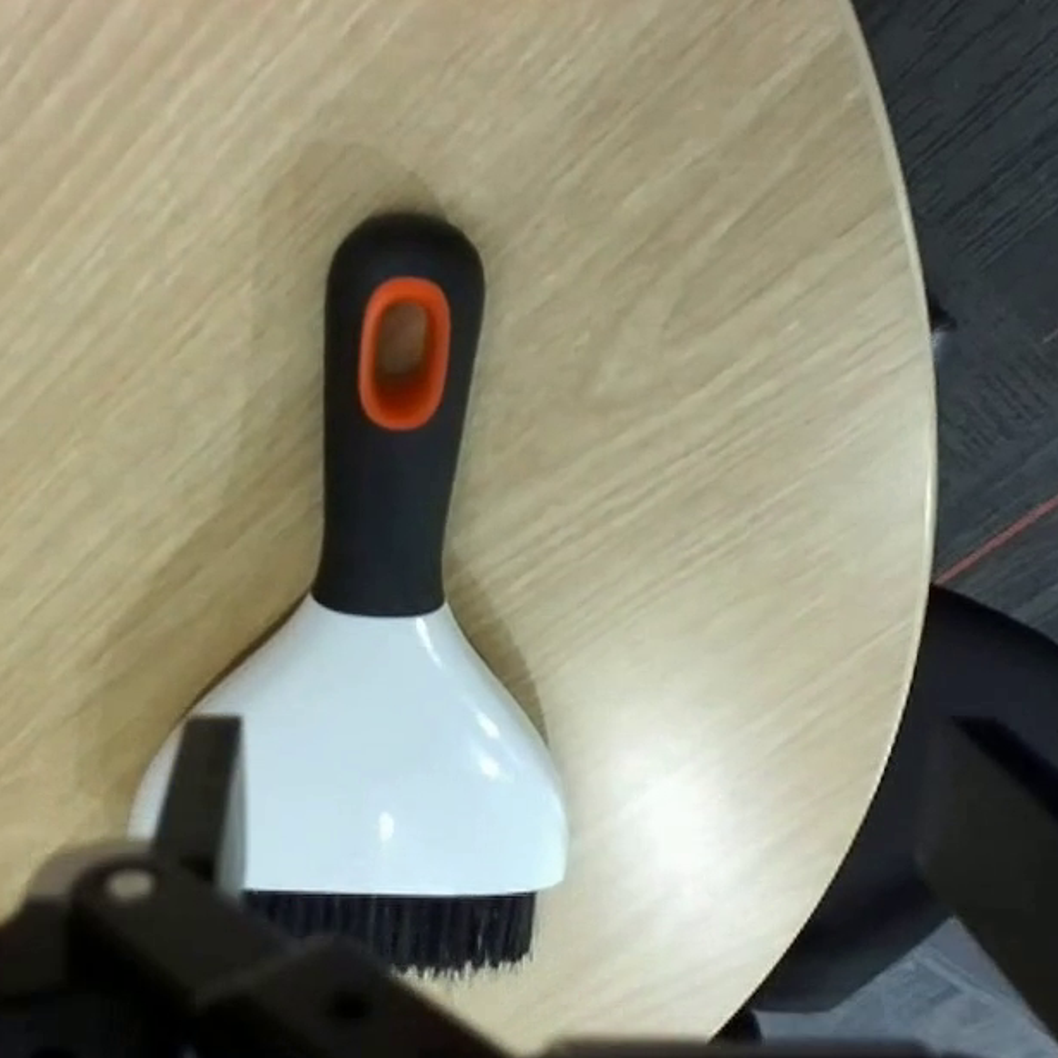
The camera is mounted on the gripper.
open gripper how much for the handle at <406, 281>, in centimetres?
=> Somewhere near 3.3 centimetres.
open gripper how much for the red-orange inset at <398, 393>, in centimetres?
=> Somewhere near 2.1 centimetres.
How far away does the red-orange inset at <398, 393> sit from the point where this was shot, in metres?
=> The red-orange inset at <398, 393> sits about 0.300 metres away.
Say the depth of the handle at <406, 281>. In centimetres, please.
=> I'd estimate 28.5 centimetres.
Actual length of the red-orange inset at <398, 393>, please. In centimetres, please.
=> Best guess, 3.6 centimetres.
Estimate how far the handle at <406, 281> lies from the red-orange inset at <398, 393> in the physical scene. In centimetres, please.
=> About 2.7 centimetres.
